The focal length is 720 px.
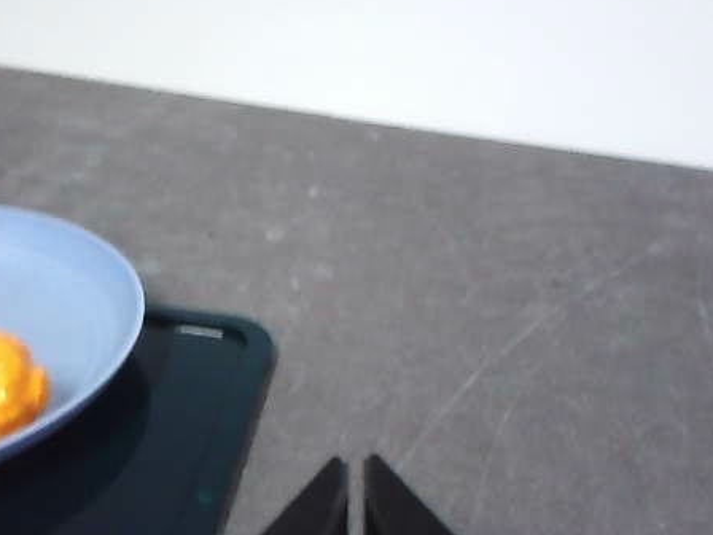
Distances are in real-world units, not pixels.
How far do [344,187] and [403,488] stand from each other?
1.510 ft

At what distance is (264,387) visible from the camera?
1.094 feet

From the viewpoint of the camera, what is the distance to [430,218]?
52.2 cm

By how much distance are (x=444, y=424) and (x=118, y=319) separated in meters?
0.157

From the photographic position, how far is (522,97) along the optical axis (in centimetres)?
67.0

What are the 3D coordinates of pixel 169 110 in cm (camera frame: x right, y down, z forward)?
(-16.9, -14.2, 65.9)

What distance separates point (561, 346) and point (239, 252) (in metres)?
0.199

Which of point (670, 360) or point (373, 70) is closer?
point (670, 360)

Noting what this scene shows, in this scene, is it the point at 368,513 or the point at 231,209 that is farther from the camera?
the point at 231,209

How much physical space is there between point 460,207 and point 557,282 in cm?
11.5

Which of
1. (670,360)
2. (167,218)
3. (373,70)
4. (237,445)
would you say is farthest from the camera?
(373,70)

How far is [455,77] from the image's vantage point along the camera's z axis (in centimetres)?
66.6

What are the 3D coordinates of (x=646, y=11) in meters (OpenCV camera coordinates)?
(0.247, -0.217, 0.627)

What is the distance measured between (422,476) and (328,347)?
9.4 centimetres

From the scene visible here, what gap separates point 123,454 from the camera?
28.3 cm

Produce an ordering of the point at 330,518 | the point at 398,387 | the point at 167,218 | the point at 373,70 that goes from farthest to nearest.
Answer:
1. the point at 373,70
2. the point at 167,218
3. the point at 398,387
4. the point at 330,518

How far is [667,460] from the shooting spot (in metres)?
0.322

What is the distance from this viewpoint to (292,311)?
39.3 centimetres

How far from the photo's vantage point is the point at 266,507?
0.272 m

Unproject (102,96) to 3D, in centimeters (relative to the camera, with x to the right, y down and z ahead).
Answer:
(-23.4, -15.7, 67.1)

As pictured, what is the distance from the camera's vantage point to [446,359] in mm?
370

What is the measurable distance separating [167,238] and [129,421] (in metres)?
0.173

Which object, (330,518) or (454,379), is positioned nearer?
(330,518)
